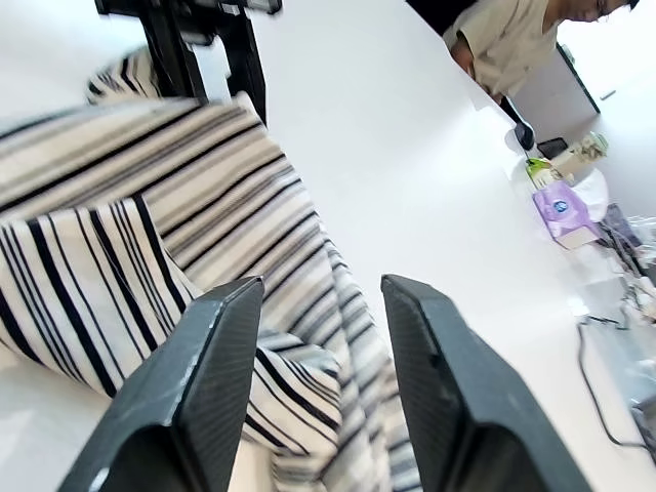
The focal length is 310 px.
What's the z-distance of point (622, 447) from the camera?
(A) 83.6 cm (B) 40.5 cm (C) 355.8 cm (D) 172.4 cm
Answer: B
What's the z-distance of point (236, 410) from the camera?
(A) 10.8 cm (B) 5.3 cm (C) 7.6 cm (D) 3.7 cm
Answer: C
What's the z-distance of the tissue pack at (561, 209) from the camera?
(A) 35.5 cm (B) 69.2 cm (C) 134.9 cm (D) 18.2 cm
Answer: B
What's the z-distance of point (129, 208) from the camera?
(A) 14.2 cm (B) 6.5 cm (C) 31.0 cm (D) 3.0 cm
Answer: A
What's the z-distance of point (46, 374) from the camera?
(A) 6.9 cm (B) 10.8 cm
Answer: B
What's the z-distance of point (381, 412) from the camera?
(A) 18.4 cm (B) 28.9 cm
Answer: A
